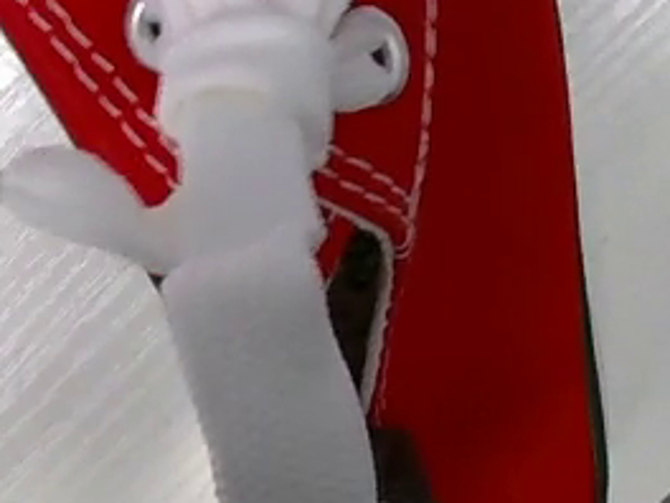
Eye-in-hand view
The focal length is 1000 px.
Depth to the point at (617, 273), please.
18.3 cm.
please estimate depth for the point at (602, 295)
The point at (602, 295) sits about 18.4 cm away.
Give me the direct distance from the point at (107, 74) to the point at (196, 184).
Roughly 6.1 cm.
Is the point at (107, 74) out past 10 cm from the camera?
Yes.
